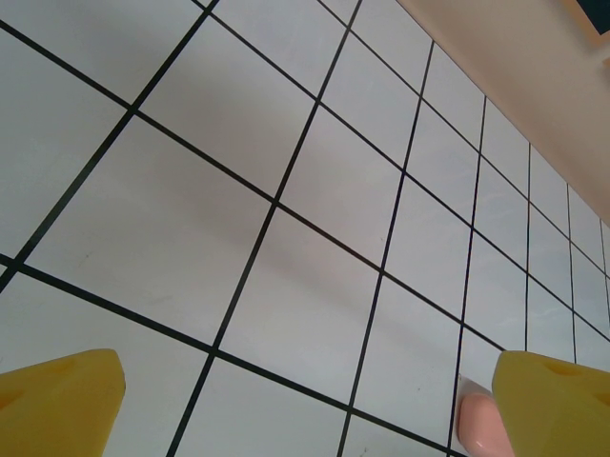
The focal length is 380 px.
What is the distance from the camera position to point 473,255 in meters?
0.360

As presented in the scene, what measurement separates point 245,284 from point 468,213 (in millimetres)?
256

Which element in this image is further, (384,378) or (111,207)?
(384,378)

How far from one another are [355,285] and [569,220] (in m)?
0.410

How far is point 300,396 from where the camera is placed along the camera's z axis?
0.731ft

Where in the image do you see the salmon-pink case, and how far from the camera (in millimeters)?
(475, 424), 277 millimeters

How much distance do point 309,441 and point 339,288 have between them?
0.312 ft

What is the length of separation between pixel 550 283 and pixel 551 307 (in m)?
0.030

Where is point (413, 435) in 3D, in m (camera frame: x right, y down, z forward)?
(0.077, 0.144, 0.263)

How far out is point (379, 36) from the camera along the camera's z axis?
0.368 meters

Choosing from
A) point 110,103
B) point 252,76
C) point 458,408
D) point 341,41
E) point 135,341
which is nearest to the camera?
point 135,341

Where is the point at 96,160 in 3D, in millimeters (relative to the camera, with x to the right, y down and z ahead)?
(-107, -36, 193)

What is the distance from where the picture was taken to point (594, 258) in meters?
0.526

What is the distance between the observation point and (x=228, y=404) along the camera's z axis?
198 millimetres

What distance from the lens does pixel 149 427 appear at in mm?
176

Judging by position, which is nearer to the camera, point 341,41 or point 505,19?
point 341,41

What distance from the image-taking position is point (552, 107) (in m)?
0.486

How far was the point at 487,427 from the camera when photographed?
0.913ft
